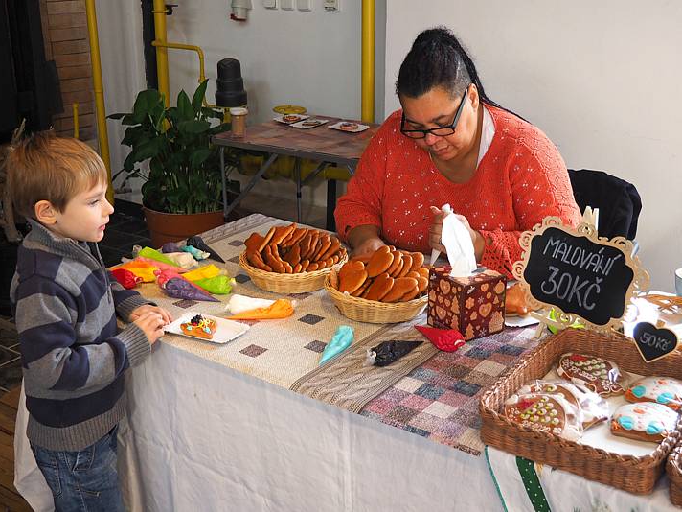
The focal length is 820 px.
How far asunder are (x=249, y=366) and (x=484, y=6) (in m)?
2.05

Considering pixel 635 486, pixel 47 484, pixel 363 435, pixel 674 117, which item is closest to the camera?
pixel 635 486

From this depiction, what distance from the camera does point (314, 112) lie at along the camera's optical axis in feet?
15.0

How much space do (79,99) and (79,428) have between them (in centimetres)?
390

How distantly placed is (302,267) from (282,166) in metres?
2.59

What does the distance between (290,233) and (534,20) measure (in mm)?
1517

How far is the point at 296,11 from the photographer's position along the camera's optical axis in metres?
4.42

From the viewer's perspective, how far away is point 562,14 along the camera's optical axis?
9.86ft

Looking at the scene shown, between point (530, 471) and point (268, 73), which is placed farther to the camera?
point (268, 73)

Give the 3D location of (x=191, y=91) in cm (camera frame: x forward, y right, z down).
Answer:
(514, -94, -103)

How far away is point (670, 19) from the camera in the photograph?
2.79 metres

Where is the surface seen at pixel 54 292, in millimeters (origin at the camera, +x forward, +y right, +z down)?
(1641, -572, 74)

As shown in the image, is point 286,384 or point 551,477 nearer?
point 551,477

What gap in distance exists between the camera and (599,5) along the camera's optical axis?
9.56 feet

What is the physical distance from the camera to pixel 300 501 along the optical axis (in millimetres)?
1763

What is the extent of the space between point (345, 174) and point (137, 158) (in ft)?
3.54

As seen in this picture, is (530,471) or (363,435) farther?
(363,435)

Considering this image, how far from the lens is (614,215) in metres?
2.48

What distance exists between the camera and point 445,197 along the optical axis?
2344 mm

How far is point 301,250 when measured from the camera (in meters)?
2.10

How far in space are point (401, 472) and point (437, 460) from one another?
0.09 m

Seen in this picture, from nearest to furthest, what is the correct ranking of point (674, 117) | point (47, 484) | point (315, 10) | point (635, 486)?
point (635, 486) → point (47, 484) → point (674, 117) → point (315, 10)

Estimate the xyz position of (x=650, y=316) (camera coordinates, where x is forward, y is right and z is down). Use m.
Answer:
(1.78, 0.67, 0.13)
